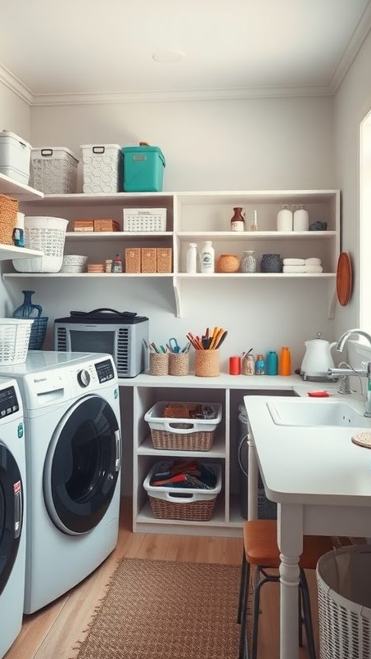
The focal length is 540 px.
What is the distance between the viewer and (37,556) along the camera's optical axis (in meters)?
2.12

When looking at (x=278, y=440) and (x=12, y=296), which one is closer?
(x=278, y=440)

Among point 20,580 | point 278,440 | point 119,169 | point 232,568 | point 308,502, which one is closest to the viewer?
point 308,502

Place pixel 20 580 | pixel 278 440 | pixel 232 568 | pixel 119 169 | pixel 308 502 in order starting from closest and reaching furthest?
pixel 308 502 < pixel 278 440 < pixel 20 580 < pixel 232 568 < pixel 119 169

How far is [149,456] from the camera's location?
327cm

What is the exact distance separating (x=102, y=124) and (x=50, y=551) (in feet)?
8.21

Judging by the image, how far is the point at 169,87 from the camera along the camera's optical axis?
10.7 feet

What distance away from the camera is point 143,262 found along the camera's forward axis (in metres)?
3.09

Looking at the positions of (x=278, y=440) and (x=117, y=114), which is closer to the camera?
(x=278, y=440)

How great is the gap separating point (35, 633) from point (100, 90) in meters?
2.91

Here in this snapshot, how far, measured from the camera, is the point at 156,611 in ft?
7.33

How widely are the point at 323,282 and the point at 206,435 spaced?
1175 millimetres

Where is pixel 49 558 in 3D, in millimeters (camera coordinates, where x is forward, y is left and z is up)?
(2189, 552, -930)

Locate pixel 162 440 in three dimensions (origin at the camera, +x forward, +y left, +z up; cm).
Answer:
(300, 13, -62)

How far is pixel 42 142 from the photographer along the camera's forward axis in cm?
344

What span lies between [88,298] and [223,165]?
1182 millimetres

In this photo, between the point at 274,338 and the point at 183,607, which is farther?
the point at 274,338

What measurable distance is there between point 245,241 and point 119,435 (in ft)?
4.67

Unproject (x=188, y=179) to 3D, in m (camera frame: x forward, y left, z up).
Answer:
(3.33, -0.02, 0.93)

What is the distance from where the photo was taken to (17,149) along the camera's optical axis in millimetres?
2455

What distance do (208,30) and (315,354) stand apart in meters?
1.72

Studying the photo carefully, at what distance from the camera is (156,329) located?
3420 mm

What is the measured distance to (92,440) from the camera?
8.20 feet
